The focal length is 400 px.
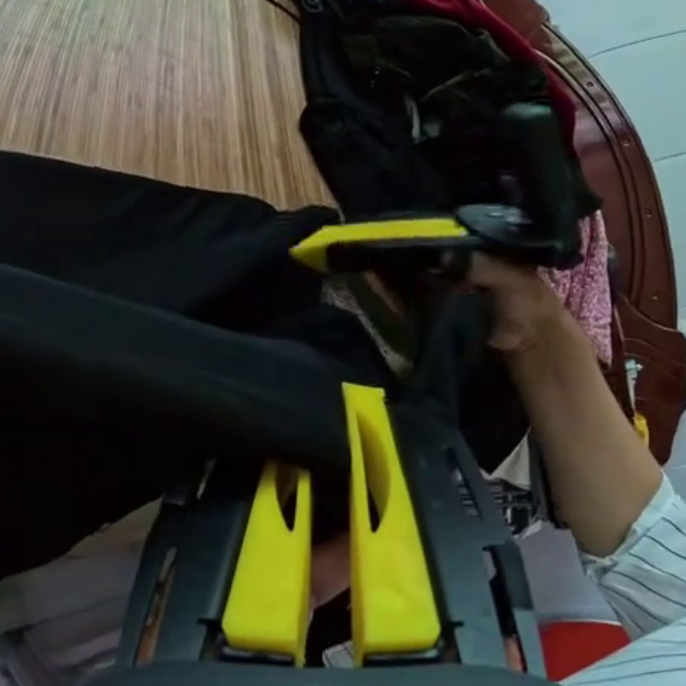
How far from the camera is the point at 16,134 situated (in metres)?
0.246

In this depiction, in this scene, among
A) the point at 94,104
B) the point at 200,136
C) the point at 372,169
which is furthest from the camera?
the point at 372,169

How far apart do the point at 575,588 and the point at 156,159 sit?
1.912 meters

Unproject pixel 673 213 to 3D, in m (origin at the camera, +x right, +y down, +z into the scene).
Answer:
(1.338, -0.573, 1.288)

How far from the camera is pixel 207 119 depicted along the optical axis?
43.6cm

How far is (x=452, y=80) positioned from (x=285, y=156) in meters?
0.491

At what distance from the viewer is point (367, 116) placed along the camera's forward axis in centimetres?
71.9

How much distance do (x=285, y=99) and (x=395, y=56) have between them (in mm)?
346

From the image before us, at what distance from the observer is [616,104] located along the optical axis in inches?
54.68

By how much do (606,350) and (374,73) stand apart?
0.886 metres

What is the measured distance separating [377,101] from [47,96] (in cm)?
64.2

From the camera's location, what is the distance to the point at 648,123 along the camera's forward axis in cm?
132.9

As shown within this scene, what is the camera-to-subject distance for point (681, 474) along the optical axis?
128.6 centimetres

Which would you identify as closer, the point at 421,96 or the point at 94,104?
the point at 94,104

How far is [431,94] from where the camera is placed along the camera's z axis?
0.783m

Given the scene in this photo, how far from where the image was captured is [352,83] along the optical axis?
0.726m

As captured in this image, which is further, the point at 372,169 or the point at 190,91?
the point at 372,169

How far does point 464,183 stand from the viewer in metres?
0.744

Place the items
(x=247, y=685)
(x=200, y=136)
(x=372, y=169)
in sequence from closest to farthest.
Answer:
(x=247, y=685) < (x=200, y=136) < (x=372, y=169)

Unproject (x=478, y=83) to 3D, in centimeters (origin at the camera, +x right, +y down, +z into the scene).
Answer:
(26.7, -52.1, 69.6)

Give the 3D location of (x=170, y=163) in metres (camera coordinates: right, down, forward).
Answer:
(-0.175, -0.191, 0.378)

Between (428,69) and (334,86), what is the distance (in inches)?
10.50

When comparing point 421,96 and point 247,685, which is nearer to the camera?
point 247,685
